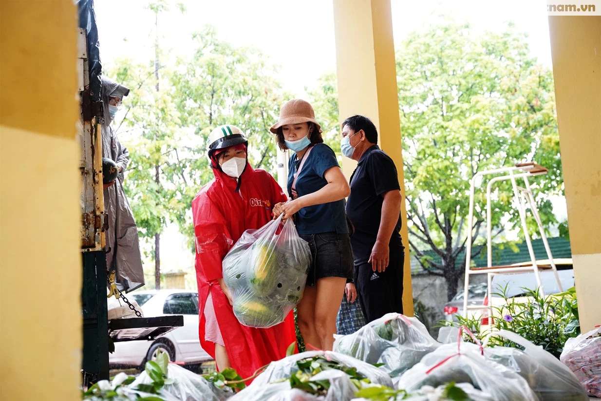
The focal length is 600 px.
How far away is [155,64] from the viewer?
48.3 feet

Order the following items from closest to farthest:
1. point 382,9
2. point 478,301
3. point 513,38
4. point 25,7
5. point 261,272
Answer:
point 25,7
point 261,272
point 382,9
point 478,301
point 513,38

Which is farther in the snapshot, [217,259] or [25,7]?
[217,259]

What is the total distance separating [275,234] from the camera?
331 centimetres

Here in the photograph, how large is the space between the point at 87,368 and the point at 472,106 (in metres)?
12.5

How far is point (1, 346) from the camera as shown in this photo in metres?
1.43

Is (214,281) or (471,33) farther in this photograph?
(471,33)

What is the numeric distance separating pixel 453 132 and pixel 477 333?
926 cm

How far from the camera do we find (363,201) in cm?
411

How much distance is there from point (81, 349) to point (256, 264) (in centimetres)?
165

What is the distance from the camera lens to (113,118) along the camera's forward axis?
16.6ft

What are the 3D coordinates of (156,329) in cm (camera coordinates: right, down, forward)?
(-102, 91, 423)

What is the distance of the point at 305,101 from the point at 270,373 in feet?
6.71

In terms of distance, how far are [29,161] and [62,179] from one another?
9 centimetres

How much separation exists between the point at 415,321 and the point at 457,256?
44.2 feet

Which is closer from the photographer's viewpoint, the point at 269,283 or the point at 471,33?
the point at 269,283

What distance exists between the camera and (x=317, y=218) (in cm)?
350

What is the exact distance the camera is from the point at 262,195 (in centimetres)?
371

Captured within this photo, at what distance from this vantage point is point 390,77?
226 inches

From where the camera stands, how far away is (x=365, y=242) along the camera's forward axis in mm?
4039

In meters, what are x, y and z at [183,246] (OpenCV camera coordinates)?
(-2.87, 1.12, 14.63)

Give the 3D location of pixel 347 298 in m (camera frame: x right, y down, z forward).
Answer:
(0.32, 0.67, 4.05)

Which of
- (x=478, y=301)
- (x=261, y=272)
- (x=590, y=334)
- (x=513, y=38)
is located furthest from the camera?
(x=513, y=38)
